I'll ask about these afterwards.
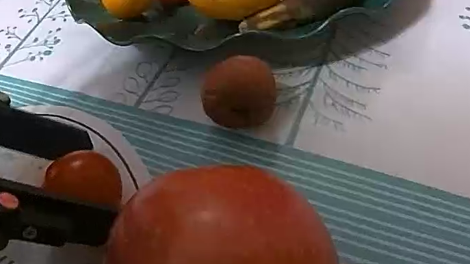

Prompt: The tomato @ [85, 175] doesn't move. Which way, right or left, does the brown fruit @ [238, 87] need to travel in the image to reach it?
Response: Left.

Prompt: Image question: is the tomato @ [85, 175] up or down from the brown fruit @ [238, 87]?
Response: Down.

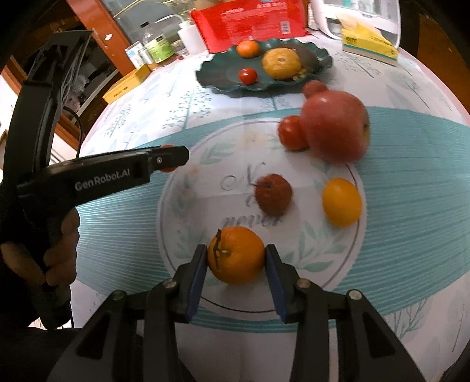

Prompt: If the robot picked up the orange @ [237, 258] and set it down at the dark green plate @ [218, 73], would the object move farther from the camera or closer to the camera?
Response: Farther.

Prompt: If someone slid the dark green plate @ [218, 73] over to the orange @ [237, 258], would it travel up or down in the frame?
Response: Down.

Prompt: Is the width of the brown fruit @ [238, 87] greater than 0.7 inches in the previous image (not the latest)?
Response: Yes.

